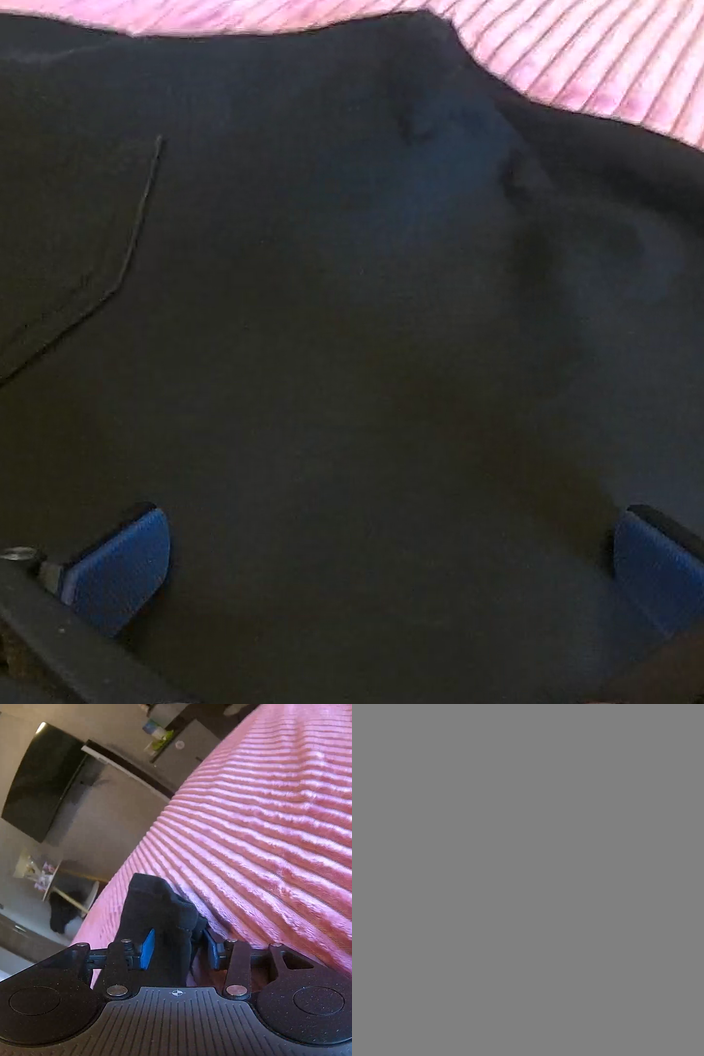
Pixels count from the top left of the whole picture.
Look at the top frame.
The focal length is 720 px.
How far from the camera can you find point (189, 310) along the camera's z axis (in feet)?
0.674

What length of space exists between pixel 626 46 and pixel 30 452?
0.989ft

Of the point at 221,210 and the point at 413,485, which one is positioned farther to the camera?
the point at 221,210

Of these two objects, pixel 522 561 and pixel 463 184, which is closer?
pixel 522 561

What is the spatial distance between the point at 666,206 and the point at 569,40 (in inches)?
4.94

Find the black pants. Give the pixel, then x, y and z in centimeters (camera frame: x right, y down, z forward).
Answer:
(334,287), at (-0.5, -1.8, 21.0)

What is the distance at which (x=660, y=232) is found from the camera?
0.218 metres

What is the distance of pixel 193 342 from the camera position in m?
0.198

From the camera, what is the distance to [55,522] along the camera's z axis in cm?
16.3

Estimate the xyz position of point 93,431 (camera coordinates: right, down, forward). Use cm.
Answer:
(-6.7, 2.0, 18.1)

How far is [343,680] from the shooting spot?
135 millimetres

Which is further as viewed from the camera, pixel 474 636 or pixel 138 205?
pixel 138 205

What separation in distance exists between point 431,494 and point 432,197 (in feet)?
0.355

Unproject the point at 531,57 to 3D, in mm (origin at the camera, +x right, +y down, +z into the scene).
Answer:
(78, -130, 295)

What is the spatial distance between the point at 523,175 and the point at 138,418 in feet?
0.490

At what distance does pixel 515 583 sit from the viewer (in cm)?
14.9

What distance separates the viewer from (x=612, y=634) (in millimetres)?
136

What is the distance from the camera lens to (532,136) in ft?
0.824
